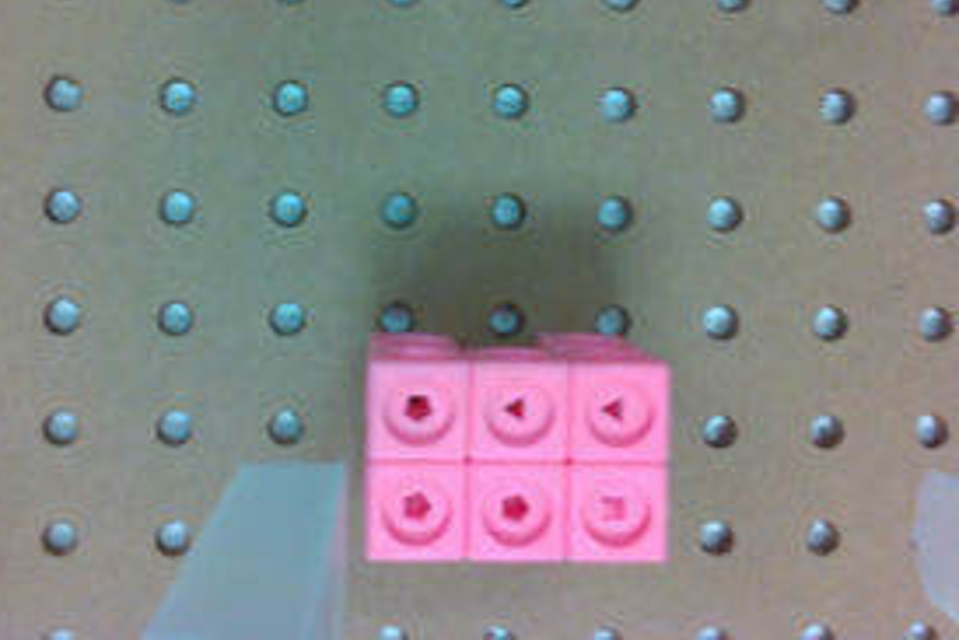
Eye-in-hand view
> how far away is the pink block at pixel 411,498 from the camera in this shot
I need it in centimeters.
20.3cm
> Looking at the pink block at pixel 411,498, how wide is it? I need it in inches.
0.7in
